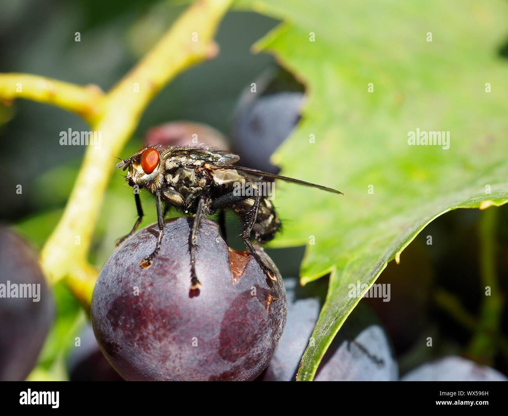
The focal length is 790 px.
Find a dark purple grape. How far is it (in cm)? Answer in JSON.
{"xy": [184, 315], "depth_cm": 4.9}
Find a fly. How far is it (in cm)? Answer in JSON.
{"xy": [203, 194], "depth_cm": 5.8}
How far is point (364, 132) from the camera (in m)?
0.075
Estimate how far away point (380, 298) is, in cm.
6.5
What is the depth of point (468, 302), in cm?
7.2
